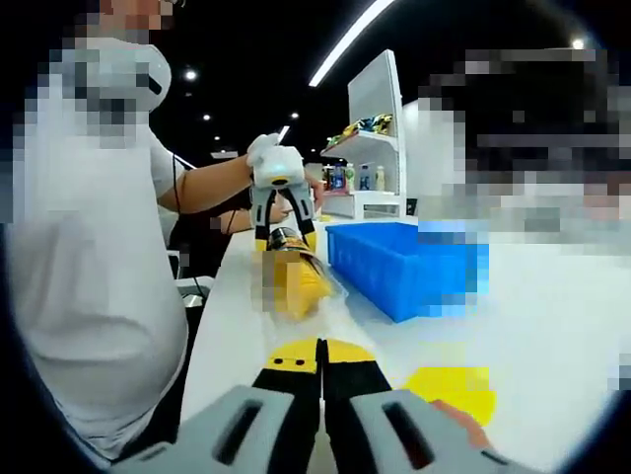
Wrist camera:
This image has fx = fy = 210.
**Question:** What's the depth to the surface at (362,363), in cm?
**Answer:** Somewhere near 7.7 cm.

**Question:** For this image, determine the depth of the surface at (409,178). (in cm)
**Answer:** Looks like 297.6 cm.

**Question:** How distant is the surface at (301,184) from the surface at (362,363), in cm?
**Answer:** About 30.4 cm, straight-line.

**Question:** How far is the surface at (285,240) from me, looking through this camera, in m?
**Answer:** 0.292 m.

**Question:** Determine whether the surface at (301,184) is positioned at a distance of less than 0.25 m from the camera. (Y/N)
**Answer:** N

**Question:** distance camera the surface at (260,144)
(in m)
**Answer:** Its depth is about 0.283 m.

